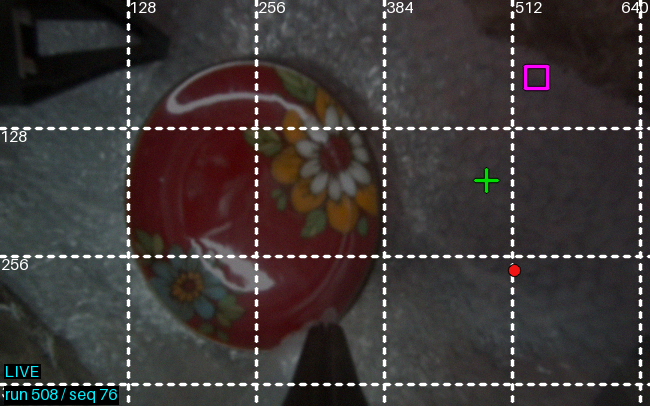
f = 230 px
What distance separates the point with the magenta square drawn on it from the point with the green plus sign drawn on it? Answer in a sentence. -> That's roughly 5.5 centimetres.
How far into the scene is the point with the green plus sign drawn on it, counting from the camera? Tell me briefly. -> Looks like 12.8 centimetres.
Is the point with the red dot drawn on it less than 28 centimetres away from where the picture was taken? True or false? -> True.
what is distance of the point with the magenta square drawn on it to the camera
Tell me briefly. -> Depth: 12.0 centimetres.
